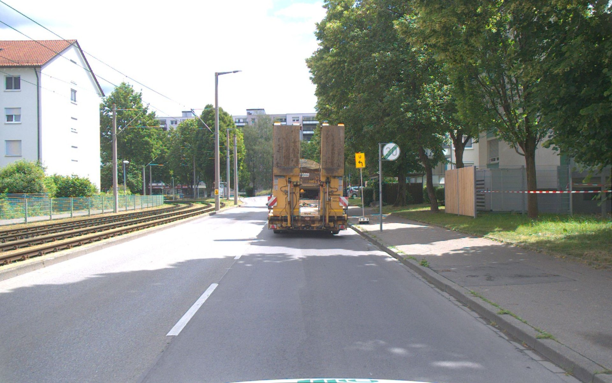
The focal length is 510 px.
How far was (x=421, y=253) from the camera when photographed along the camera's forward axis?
11.9 meters

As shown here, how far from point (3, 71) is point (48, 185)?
51.0 feet

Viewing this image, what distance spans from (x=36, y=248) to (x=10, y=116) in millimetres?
36152

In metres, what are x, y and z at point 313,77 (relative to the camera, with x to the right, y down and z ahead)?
(0.14, -6.74, 32.69)

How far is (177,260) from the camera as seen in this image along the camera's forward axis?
11292 millimetres

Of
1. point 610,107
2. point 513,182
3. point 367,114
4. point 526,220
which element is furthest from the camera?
point 367,114

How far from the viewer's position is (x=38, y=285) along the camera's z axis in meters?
8.23

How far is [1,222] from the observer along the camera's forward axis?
22.2 m

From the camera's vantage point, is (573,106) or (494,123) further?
(494,123)

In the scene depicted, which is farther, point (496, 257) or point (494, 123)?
point (494, 123)

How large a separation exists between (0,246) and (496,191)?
17929mm

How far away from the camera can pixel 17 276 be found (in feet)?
29.4

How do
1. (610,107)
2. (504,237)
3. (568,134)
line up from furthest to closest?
(504,237) > (568,134) > (610,107)

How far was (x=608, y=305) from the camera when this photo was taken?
6.23 metres

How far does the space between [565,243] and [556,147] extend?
362cm

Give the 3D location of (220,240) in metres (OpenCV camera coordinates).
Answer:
(-2.80, 1.53, 15.93)

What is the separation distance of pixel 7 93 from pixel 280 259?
43826mm

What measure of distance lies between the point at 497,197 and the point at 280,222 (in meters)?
9.37

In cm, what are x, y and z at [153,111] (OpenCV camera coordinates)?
(-2087, -977, 6837)

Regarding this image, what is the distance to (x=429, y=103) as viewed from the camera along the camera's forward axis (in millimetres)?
22788

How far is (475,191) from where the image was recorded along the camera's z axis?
22.9 meters

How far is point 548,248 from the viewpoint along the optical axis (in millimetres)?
11161

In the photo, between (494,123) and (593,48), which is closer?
(593,48)
